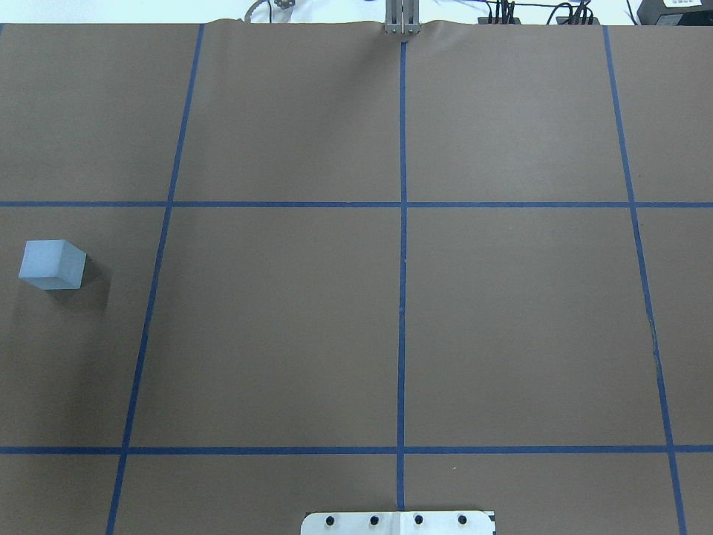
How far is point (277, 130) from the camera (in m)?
0.949
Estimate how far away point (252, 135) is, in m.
0.943
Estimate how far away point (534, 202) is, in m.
0.903
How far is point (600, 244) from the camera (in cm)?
88.1
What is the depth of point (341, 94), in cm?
98.3
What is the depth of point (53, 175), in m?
0.907
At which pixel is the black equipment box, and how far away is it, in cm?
(650, 13), 114.2 cm
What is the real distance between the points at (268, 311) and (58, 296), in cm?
33.5
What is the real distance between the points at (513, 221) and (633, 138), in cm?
28.6
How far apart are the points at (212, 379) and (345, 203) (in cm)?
35.6
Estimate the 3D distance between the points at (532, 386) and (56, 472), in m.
0.699
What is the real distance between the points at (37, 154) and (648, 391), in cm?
111.0
